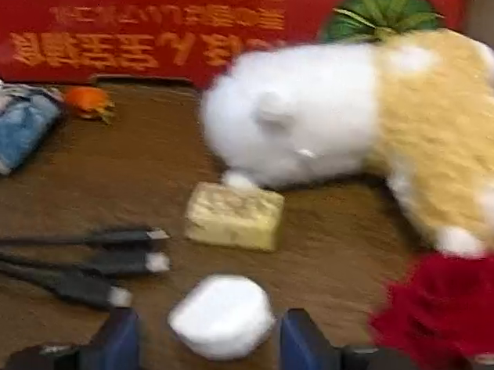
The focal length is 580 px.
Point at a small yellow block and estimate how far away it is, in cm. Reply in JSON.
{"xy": [233, 217], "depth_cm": 20.5}
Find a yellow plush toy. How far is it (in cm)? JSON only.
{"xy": [416, 111], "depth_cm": 19.1}
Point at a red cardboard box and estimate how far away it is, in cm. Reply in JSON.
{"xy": [68, 26], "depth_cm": 29.4}
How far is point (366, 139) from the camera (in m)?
0.208
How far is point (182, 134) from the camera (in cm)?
27.2
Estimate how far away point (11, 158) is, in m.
0.249
